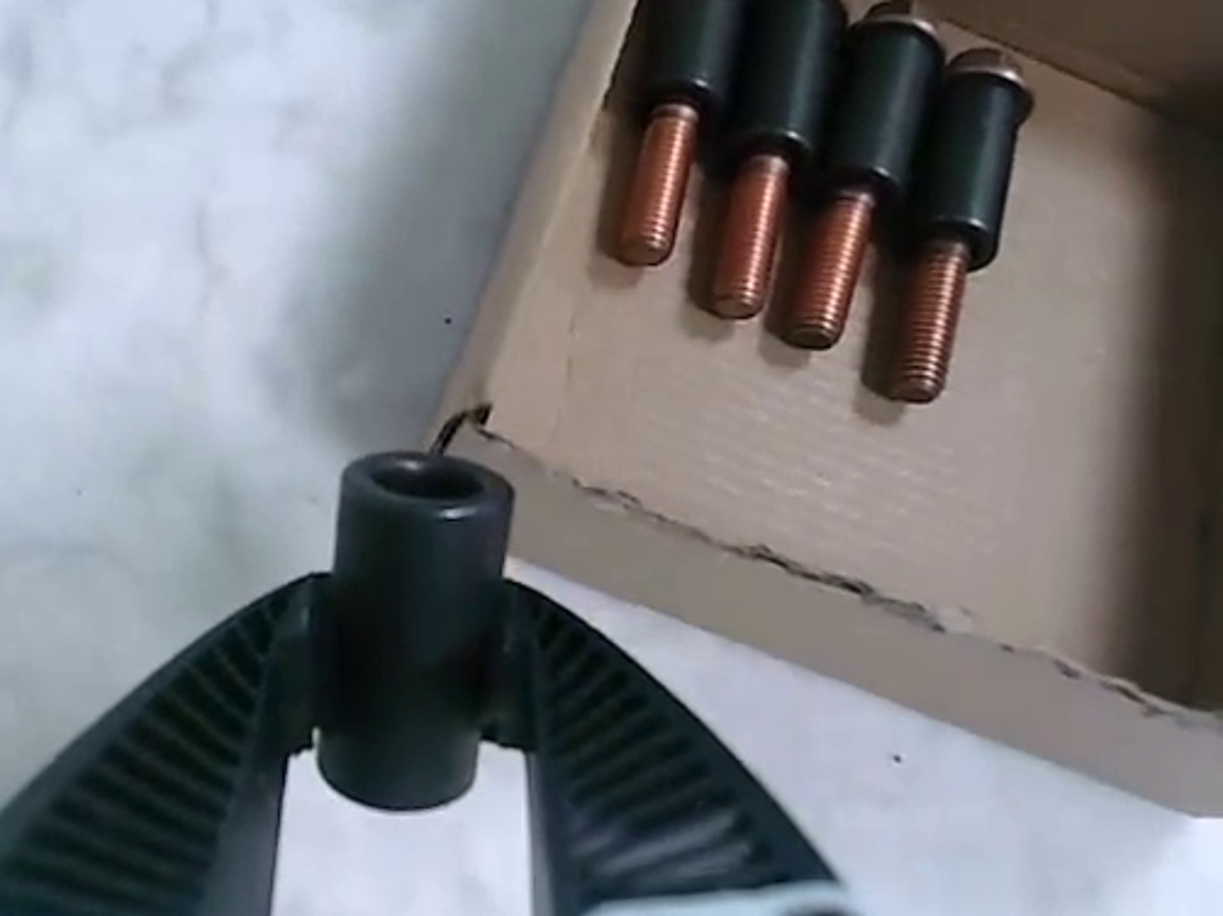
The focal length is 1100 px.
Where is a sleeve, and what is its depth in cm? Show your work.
Pixel: (408, 705)
Opposite edges: (393, 810), (421, 450)
Size in the image = √((421 - 393)² + (810 - 450)²) = 361 px
Physical size ≈ 4.2 cm
Depth = focal length × physical size / size in the image = 1100 × 4.2 / 361 = 12.8 cm
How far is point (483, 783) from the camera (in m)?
0.170
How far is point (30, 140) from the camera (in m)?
0.193
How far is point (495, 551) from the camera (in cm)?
12.4
